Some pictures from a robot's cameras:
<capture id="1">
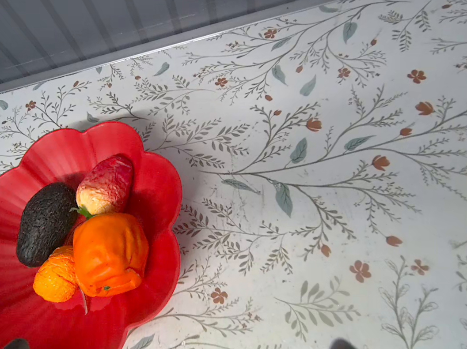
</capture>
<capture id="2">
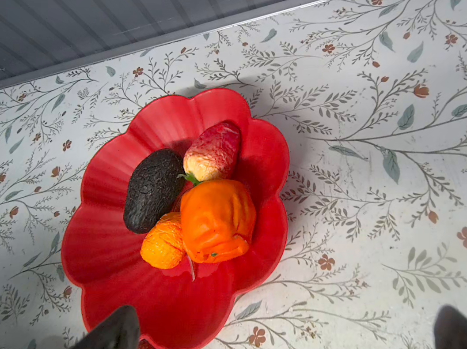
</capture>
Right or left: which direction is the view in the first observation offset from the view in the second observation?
right

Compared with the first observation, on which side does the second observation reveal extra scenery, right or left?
left

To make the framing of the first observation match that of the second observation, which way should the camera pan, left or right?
left

